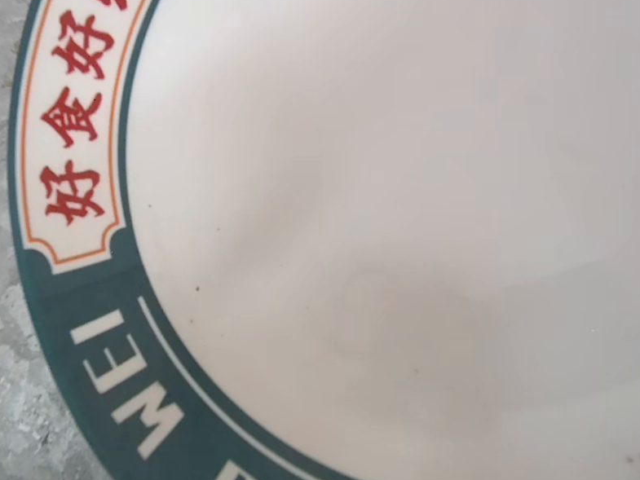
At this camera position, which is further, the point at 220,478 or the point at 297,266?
the point at 297,266

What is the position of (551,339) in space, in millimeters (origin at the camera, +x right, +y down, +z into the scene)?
(44, 18, 120)

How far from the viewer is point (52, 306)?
117mm

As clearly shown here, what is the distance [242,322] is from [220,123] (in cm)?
4.7

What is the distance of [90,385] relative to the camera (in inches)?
4.46

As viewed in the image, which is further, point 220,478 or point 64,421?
point 64,421

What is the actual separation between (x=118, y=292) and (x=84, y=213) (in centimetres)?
2.1

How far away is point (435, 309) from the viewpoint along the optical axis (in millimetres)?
125

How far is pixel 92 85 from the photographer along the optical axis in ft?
0.429

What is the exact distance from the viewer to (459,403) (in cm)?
12.0

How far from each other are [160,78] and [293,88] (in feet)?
0.111

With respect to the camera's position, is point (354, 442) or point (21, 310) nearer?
point (354, 442)

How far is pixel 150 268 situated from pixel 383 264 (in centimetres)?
5.5

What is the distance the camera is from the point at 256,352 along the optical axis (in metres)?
0.127

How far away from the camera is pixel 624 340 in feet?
0.391

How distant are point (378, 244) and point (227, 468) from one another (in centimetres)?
5.7

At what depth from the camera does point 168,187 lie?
0.132m

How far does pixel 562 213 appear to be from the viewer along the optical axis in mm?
124

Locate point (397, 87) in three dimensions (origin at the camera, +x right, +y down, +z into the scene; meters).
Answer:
(0.016, -0.033, 0.134)

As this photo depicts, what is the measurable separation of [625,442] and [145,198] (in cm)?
10.8

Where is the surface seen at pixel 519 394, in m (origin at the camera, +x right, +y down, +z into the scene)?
(0.037, 0.029, 0.118)
